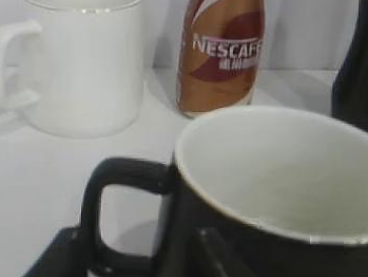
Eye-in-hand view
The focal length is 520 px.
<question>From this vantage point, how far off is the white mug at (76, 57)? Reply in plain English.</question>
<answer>The white mug at (76, 57) has a depth from the camera of 12.6 inches.</answer>
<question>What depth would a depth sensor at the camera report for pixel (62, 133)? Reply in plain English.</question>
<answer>The estimated depth of pixel (62, 133) from the camera is 13.5 inches.</answer>
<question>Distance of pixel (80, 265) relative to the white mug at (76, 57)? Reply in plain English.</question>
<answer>From the white mug at (76, 57) to pixel (80, 265) it is 9.3 inches.</answer>
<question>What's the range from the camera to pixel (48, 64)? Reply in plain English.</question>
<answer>Relative to the camera, pixel (48, 64) sits at a depth of 12.7 inches.</answer>
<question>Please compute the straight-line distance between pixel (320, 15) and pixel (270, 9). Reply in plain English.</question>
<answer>The estimated distance from pixel (270, 9) to pixel (320, 15) is 1.8 inches.</answer>
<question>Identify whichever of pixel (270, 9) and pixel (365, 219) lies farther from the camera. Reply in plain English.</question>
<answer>Of pixel (270, 9) and pixel (365, 219), the one with the larger depth is pixel (270, 9).</answer>
